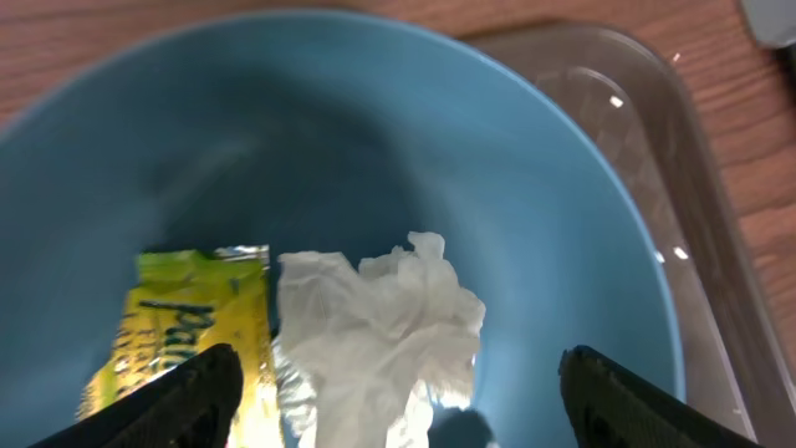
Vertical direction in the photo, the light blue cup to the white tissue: down.
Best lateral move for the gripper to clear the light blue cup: right.
